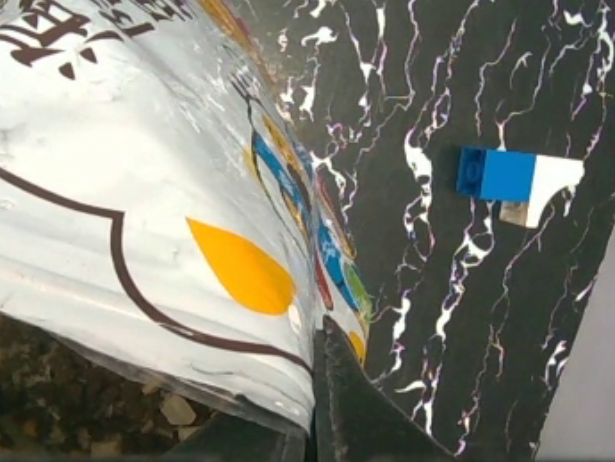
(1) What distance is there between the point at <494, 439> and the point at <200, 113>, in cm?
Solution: Around 46.2 cm.
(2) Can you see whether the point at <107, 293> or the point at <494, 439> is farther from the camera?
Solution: The point at <494, 439>.
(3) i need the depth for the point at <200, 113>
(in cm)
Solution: Around 13.9 cm.
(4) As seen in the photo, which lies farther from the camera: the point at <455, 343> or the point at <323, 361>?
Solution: The point at <455, 343>.
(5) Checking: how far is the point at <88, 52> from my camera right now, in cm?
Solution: Around 13.3 cm.
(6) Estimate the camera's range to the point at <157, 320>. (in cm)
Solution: Around 10.6 cm.
